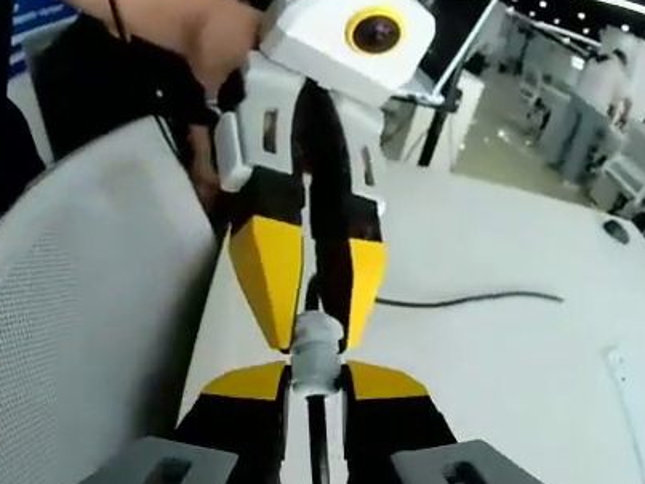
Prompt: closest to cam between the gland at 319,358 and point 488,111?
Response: The gland at 319,358.

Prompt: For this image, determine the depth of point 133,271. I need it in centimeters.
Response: 29.6 cm.

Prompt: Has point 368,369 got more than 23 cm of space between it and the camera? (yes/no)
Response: No.

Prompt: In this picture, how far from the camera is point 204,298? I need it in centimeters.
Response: 37.5 cm.

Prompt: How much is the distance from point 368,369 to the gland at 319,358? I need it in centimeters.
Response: 1.9 cm.

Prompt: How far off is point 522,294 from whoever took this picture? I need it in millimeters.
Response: 444 mm.

